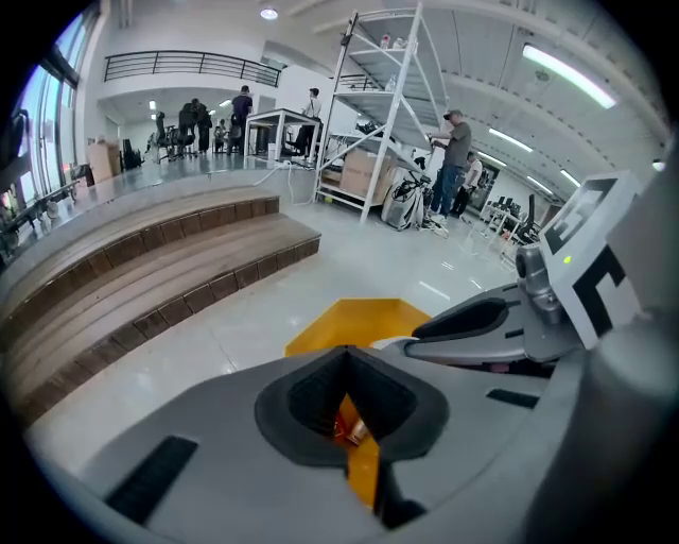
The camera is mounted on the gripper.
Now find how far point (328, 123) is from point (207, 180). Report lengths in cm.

around 107.0 centimetres

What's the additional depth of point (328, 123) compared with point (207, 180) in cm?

around 40.1 centimetres

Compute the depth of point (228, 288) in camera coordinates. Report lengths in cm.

around 47.2 centimetres

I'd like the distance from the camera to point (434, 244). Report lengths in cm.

around 130.6 centimetres

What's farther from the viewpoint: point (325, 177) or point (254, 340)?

point (325, 177)

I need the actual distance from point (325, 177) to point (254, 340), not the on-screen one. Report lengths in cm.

around 147.1 centimetres

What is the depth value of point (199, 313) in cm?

around 40.0 centimetres

